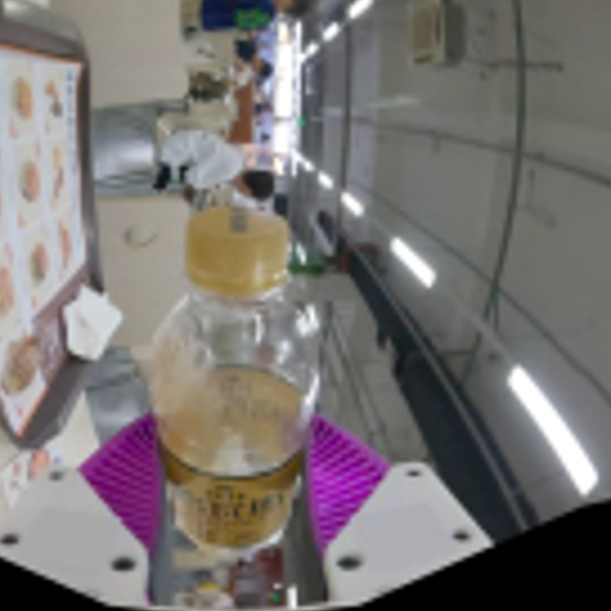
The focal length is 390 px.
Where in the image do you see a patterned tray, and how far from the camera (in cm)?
[20, 190], 28.5 cm

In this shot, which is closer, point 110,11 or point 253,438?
point 253,438

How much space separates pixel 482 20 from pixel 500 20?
1.006ft

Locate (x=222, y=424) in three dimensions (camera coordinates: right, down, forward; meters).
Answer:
(-0.020, 0.031, 0.095)

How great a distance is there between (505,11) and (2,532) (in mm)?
4453

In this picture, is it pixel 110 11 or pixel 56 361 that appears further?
pixel 110 11

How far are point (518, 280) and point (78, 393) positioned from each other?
381.3 cm

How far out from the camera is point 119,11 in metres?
0.44

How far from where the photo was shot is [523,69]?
274.6cm

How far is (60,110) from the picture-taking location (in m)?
0.34

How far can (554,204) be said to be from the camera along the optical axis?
9.287 feet

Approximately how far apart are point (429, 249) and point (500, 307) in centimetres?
155.0

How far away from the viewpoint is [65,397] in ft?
1.23

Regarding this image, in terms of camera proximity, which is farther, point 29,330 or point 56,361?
point 56,361

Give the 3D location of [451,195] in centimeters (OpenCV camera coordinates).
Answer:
(180.8, -126.0, 438.7)

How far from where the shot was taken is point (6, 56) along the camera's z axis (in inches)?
8.45

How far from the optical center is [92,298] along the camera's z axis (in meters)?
0.46

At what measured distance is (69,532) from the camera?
0.06 metres
